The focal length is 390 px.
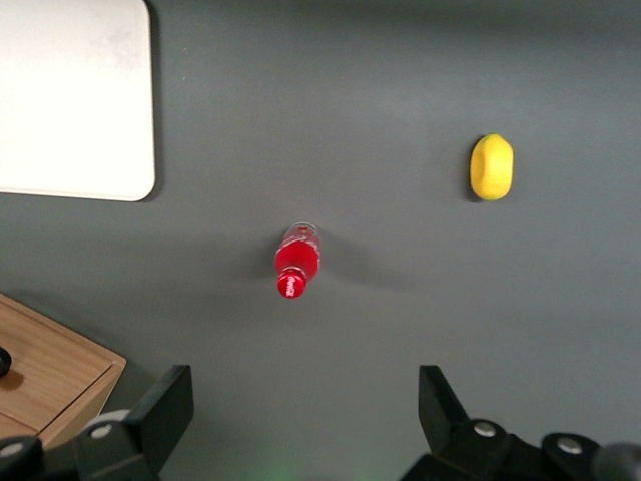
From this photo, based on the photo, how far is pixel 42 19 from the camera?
0.491m

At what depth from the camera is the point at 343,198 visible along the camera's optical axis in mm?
546

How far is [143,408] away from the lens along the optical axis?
11.0 cm

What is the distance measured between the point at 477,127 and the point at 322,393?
1.525 feet

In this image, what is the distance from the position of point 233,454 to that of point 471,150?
0.619 meters

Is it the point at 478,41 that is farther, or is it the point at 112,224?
the point at 112,224

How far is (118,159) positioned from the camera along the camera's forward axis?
53.3cm

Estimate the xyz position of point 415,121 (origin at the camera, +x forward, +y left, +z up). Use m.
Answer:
(0.520, -0.121, 0.161)

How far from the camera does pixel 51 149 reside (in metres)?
0.530

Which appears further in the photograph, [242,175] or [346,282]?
[346,282]

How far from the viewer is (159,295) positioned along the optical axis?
584 mm

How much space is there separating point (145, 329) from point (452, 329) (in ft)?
1.560

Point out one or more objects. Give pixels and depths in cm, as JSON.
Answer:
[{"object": "cabinet", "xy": [50, 376], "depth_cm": 50.5}, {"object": "bottle", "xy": [297, 261], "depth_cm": 41.2}]

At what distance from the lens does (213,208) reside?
55.1 centimetres

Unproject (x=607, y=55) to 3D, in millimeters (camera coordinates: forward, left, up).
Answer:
(501, -369, 243)

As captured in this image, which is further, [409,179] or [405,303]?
[405,303]

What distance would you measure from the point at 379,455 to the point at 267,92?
60.5 centimetres

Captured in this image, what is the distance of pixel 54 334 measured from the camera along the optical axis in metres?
0.571
